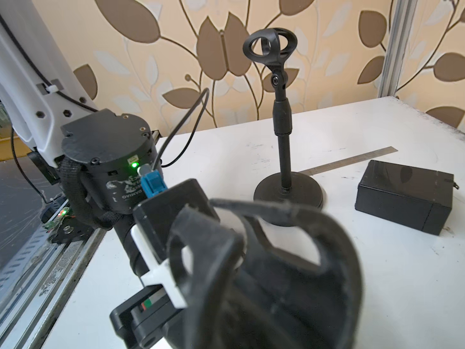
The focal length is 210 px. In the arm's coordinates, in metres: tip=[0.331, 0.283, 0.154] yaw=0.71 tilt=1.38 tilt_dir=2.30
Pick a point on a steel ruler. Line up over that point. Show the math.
Steel ruler: pixel (347, 162)
Going straight down, the gripper lands: below the picture
Error right in the picture: about 0.177 m
Error up in the picture: about 0.310 m
Picture right, in the arm's axes = (cos(yaw), sin(yaw)) = (cos(0.71), sin(0.71)) = (0.758, 0.652)
Picture up, in the arm's axes = (-sin(yaw), cos(yaw)) = (-0.652, 0.758)
Move = error right * picture right + error up * picture up = 0.177 * (0.758, 0.652) + 0.310 * (-0.652, 0.758) = (-0.068, 0.350) m
Goal = tip + move = (0.331, 0.283) + (-0.068, 0.350) = (0.263, 0.633) m
Distance to move = sqrt((-0.068)^2 + 0.350^2) = 0.357 m
Lined up to begin with (within 0.02 m)? 0.357 >= 0.02, so no
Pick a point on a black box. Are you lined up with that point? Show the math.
Black box: pixel (404, 195)
Going straight down, the gripper lands: below the picture
Error right in the picture: about 0.187 m
Error up in the picture: about 0.164 m
Picture right, in the arm's axes = (cos(yaw), sin(yaw)) = (cos(0.71), sin(0.71)) = (0.758, 0.652)
Picture up, in the arm's axes = (-sin(yaw), cos(yaw)) = (-0.652, 0.758)
Move = error right * picture right + error up * picture up = 0.187 * (0.758, 0.652) + 0.164 * (-0.652, 0.758) = (0.035, 0.246) m
Goal = tip + move = (0.331, 0.283) + (0.035, 0.246) = (0.366, 0.529) m
Distance to move = sqrt(0.035^2 + 0.246^2) = 0.248 m
Lined up (within 0.02 m)? 0.248 >= 0.02, so no
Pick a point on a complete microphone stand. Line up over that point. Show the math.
Complete microphone stand: pixel (285, 149)
Going straight down, the gripper lands: below the picture
Error right in the picture: about 0.048 m
Error up in the picture: about 0.233 m
Picture right, in the arm's axes = (cos(yaw), sin(yaw)) = (cos(0.71), sin(0.71)) = (0.758, 0.652)
Picture up, in the arm's axes = (-sin(yaw), cos(yaw)) = (-0.652, 0.758)
Move = error right * picture right + error up * picture up = 0.048 * (0.758, 0.652) + 0.233 * (-0.652, 0.758) = (-0.116, 0.208) m
Goal = tip + move = (0.331, 0.283) + (-0.116, 0.208) = (0.215, 0.491) m
Distance to move = sqrt((-0.116)^2 + 0.208^2) = 0.238 m
Lined up to begin with (within 0.02 m)? 0.238 >= 0.02, so no
